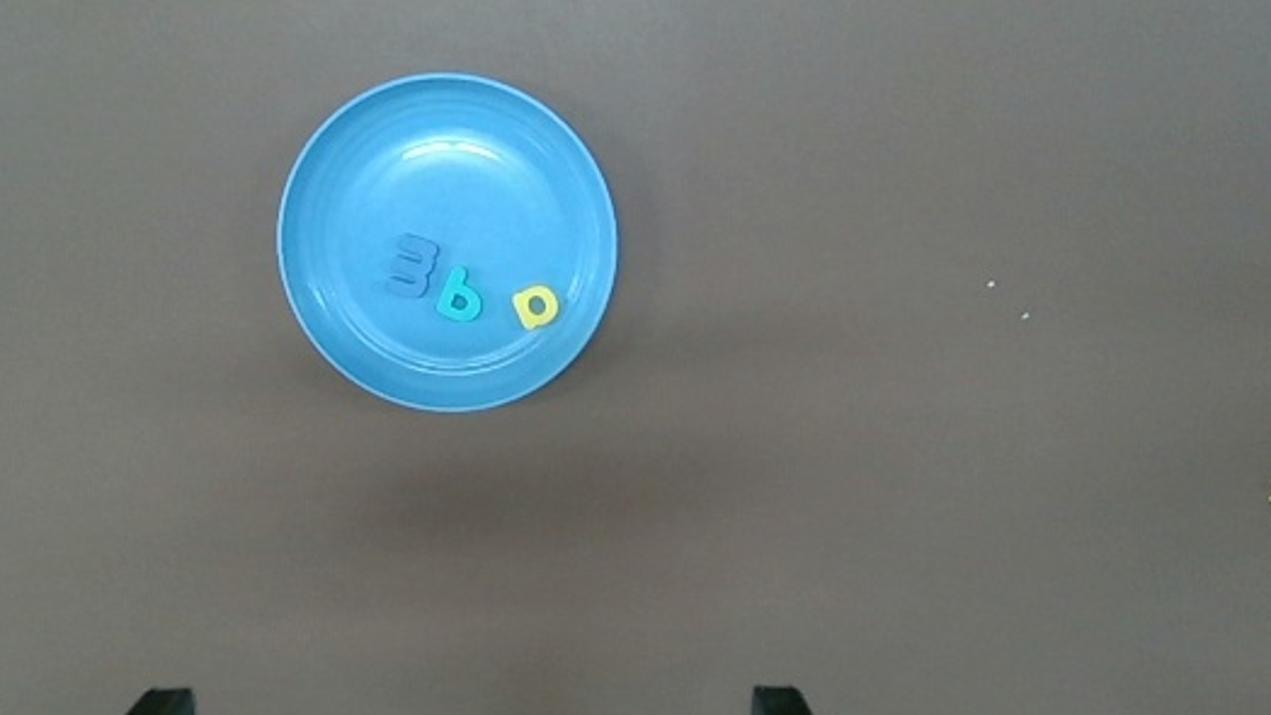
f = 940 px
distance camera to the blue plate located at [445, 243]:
56.6 centimeters
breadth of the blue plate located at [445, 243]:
19.7 centimeters
